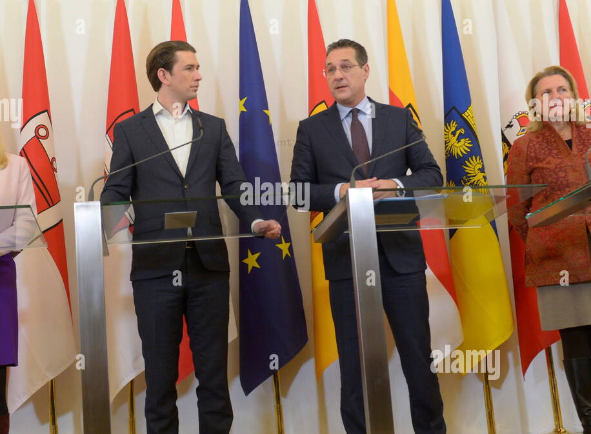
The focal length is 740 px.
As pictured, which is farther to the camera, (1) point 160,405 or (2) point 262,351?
(2) point 262,351

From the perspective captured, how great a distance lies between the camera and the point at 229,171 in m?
3.01

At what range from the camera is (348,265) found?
283 cm

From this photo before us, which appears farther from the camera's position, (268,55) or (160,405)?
(268,55)

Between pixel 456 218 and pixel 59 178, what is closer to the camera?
pixel 456 218

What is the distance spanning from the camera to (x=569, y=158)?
3.04m

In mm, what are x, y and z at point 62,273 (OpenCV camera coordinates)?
(-1111, 271, 3493)

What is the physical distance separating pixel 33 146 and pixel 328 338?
170cm

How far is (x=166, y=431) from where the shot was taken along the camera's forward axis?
2.69 m

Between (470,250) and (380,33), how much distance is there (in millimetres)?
1311

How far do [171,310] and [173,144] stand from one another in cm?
69

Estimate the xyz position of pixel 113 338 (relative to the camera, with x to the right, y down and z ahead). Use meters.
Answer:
(-0.85, 0.57, 3.43)

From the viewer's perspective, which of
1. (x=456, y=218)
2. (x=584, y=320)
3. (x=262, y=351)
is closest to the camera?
(x=456, y=218)

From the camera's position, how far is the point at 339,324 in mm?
2828

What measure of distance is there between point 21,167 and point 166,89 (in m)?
0.69

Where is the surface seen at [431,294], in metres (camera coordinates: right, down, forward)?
(0.68, 0.38, 3.68)

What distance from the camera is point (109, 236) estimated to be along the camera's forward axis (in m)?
2.18

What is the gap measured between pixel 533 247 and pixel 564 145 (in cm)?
44

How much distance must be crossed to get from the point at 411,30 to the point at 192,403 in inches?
92.4

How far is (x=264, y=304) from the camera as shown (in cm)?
349

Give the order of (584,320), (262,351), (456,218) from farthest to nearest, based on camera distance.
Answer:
(262,351), (584,320), (456,218)

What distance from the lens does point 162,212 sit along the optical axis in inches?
79.6

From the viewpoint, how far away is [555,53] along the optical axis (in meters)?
4.22
